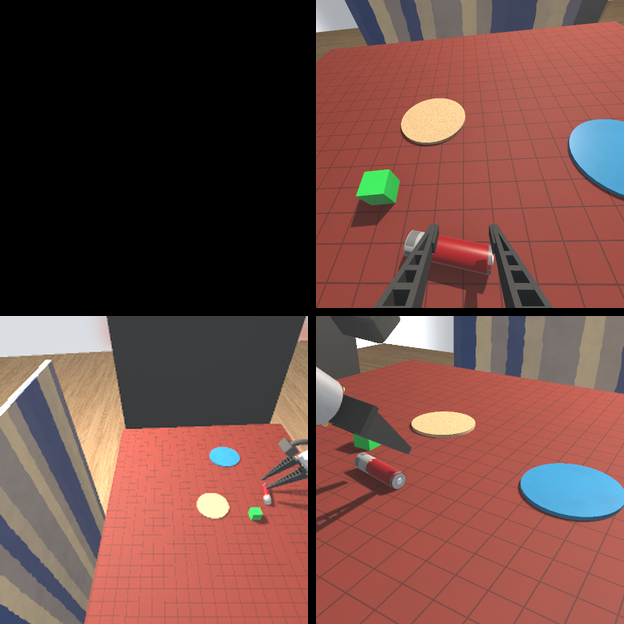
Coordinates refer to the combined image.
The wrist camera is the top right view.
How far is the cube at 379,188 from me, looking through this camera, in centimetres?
Around 13.7 centimetres.
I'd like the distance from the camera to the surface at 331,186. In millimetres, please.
Close to 168 millimetres.
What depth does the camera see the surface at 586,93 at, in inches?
Approximately 9.3 inches.
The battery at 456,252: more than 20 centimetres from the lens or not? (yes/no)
no
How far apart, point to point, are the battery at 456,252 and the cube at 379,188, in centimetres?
Roughly 8.6 centimetres in a straight line.
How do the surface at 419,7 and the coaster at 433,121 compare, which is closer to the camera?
The coaster at 433,121, it seems.
